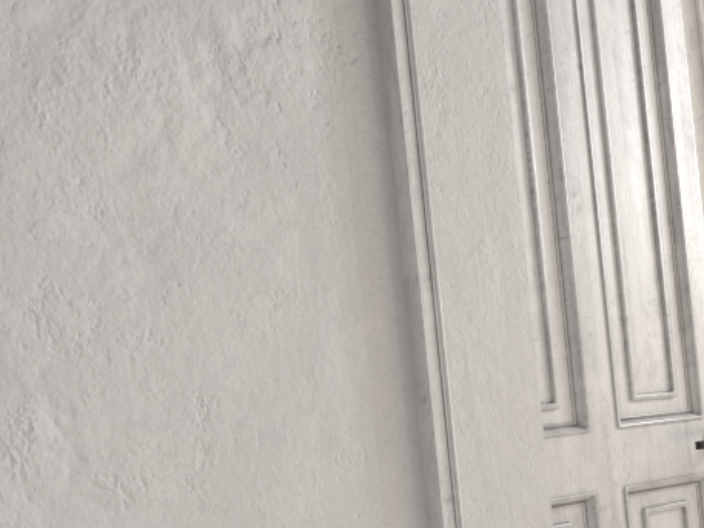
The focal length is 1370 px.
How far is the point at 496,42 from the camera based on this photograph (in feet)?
11.4

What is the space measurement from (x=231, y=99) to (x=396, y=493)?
93cm

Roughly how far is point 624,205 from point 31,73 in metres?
1.74

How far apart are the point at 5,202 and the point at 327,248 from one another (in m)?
0.73

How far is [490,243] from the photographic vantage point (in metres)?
3.34

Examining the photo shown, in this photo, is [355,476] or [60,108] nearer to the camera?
[60,108]

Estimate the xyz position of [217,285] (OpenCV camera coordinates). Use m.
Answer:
(-0.27, 0.05, 2.84)

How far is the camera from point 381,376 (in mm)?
3065

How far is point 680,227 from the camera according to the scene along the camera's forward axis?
12.7 feet

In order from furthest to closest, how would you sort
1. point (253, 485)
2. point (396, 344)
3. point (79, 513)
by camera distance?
point (396, 344)
point (253, 485)
point (79, 513)

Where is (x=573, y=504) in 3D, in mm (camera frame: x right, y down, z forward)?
(568, 616, 3443)

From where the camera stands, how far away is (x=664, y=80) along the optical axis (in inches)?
154

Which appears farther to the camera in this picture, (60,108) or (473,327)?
(473,327)

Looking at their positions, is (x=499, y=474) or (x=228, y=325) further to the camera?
(x=499, y=474)

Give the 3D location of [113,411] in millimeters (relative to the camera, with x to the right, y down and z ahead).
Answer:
(-453, 283, 2644)

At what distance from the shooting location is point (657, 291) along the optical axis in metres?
3.79

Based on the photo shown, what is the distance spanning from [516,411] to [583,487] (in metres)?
0.32

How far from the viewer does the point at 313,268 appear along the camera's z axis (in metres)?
2.99

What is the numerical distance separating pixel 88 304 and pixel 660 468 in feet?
5.71

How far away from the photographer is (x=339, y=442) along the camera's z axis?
296 centimetres

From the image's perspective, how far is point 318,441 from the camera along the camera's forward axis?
293 centimetres

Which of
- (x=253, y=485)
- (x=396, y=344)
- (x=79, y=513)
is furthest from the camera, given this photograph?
(x=396, y=344)

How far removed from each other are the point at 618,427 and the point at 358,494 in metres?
0.92
